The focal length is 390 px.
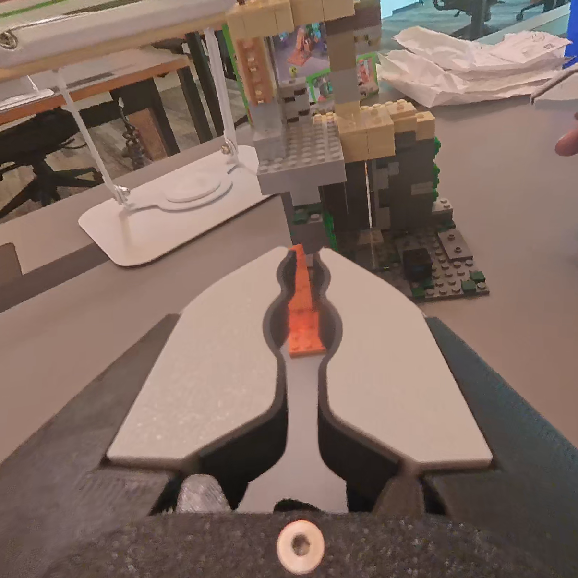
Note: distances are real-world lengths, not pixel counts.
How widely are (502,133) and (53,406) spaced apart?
47.8cm

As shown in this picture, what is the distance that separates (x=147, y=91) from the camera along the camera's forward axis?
1537mm

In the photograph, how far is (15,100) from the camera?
131.3 cm

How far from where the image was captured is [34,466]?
6.4cm

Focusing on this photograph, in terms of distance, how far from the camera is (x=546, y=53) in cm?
46.9

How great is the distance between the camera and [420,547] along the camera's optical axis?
49 millimetres

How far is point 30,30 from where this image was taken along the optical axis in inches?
10.74

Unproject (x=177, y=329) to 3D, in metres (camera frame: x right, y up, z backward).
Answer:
(-0.025, -0.009, -0.091)

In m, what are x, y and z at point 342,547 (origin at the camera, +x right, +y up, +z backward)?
(0.007, -0.033, -0.050)

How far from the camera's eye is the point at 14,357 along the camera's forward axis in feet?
0.941

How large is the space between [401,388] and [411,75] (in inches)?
23.86

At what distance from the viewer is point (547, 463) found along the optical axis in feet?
0.203

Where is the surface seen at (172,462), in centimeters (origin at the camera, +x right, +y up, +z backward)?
(-1.8, -2.8, -6.4)

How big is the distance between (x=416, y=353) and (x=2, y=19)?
352 mm

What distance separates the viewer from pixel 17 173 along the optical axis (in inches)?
113.55
